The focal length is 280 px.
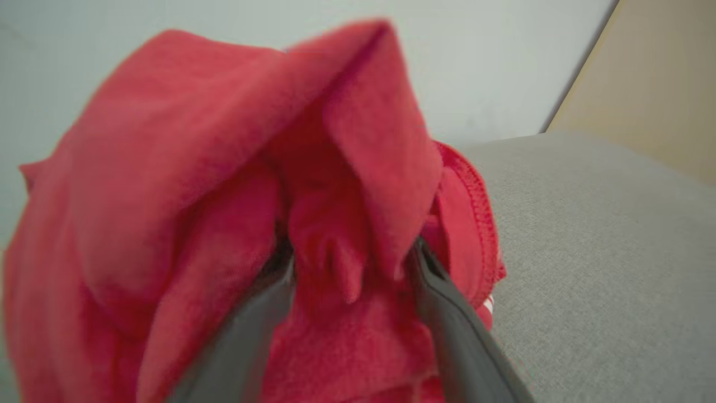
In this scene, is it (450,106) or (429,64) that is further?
(450,106)

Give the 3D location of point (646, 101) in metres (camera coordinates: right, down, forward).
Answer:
(0.770, -0.325, 0.677)

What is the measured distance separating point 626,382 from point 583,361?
0.022 m

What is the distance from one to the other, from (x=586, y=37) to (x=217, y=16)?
3.139ft

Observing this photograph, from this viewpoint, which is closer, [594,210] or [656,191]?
[594,210]

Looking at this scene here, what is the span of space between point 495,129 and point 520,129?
0.421ft

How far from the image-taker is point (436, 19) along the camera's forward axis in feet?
1.579

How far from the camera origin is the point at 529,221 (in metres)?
0.226

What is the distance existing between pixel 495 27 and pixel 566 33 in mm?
301

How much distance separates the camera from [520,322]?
0.151m

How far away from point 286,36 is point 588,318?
46.1 cm

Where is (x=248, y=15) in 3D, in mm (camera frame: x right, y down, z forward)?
(-141, -270, 347)

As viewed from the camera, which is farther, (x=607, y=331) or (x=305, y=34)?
(x=305, y=34)

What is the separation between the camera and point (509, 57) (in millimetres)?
637

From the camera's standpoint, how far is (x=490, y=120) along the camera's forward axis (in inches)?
29.36

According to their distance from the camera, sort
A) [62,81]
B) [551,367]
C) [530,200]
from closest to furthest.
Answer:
[551,367]
[530,200]
[62,81]

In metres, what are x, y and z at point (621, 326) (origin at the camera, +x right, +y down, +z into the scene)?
(0.157, 0.062, 0.154)

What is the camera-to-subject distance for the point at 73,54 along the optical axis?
0.932 feet

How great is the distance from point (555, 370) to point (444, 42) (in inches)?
22.80

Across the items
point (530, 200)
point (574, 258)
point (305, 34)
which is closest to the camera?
point (574, 258)

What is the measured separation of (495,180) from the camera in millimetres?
281

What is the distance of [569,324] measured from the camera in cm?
15.3

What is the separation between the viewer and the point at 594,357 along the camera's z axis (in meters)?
0.139
